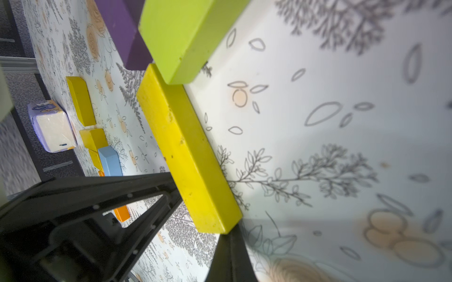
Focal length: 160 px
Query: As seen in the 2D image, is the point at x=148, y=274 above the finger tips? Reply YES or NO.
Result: NO.
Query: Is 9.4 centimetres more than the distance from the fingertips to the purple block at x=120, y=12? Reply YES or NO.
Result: NO.
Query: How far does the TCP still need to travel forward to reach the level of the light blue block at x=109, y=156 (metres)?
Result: 0.115 metres.
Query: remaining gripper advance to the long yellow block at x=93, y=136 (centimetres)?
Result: 13.5 centimetres.
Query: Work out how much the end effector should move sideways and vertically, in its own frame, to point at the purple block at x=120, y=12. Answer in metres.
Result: Left 0.058 metres, up 0.108 metres.
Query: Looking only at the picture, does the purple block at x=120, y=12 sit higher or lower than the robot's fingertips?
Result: Higher.
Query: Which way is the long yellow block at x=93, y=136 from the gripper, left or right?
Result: Left.
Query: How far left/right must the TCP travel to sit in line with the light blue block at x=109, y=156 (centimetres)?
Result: Left 15.8 centimetres.
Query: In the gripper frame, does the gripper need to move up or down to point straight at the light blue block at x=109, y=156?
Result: Down.
